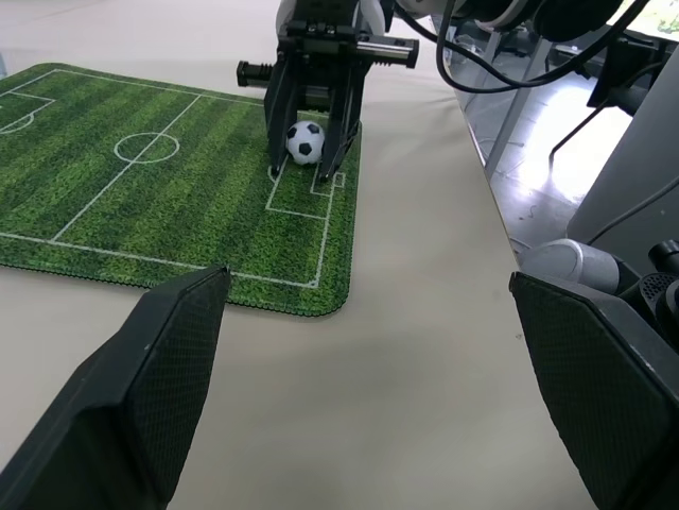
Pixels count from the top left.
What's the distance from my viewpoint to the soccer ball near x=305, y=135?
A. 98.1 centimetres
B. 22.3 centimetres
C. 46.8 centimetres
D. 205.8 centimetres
B
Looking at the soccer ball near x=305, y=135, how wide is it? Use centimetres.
1.9 centimetres
